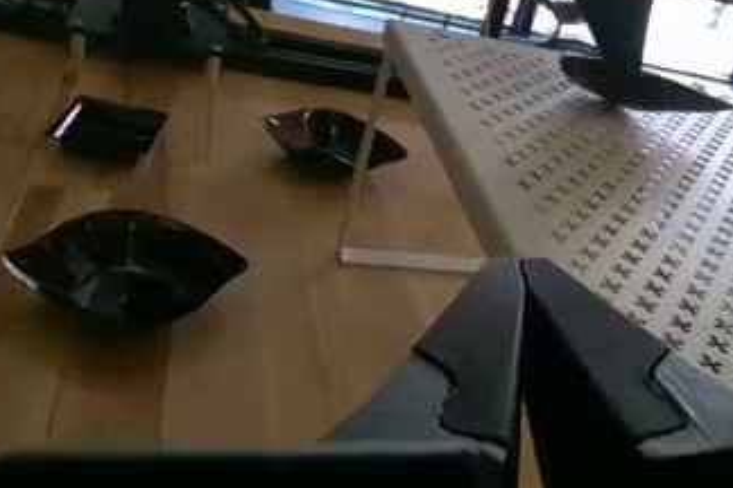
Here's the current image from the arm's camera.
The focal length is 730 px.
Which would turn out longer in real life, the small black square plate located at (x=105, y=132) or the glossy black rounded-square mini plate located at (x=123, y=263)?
the glossy black rounded-square mini plate

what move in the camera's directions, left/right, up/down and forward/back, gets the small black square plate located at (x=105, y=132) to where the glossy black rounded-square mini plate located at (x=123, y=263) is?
67 mm to the right, 70 mm down, 119 mm back

